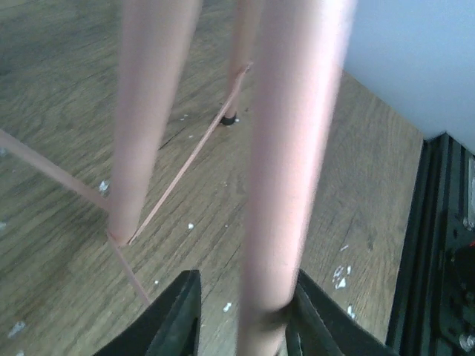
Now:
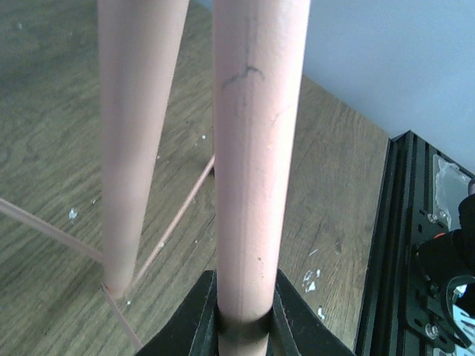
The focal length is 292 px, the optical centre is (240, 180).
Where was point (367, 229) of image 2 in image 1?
[399, 229]
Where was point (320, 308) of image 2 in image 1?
[350, 307]
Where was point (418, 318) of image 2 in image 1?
[452, 327]
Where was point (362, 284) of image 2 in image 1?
[393, 285]
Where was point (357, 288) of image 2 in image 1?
[388, 289]
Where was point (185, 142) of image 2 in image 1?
[219, 124]
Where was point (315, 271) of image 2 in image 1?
[345, 267]
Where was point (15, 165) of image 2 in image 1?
[49, 131]
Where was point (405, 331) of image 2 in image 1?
[437, 341]
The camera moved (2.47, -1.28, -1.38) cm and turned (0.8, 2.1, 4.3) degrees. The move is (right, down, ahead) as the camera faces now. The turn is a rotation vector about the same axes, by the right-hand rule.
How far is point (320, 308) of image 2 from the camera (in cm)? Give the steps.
In image 1: (350, 307)
Lens distortion: small
Without the rotation = (350, 307) rotated by (-0.8, -2.1, -4.3) degrees = (348, 302)
Shift in x = 348 − 320 = 28 px
Pixels from centre = 348 − 240 = 108 px
Depth = (focal length × move right − pixels from centre × move ahead) / shift = (292 × 2.47 − 108 × (-1.38)) / 28 = (721.24 − (-149.04)) / 28 = 870.28 / 28 = 31.1 cm
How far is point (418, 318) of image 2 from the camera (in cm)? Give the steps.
In image 1: (452, 327)
Lens distortion: small
Without the rotation = (452, 327) rotated by (-0.8, -2.1, -4.3) degrees = (448, 313)
Shift in x = 448 − 418 = 30 px
Pixels from centre = 448 − 240 = 208 px
Depth = (focal length × move right − pixels from centre × move ahead) / shift = (292 × 2.47 − 208 × (-1.38)) / 30 = (721.24 − (-287.04)) / 30 = 1008.28 / 30 = 33.6 cm
